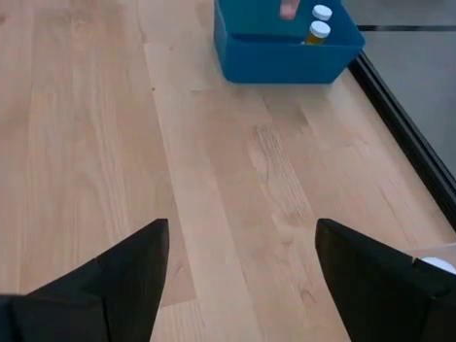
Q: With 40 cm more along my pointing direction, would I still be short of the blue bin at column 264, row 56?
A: No
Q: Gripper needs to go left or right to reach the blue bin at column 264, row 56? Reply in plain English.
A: In the photo, the blue bin at column 264, row 56 is found to the right of the gripper.
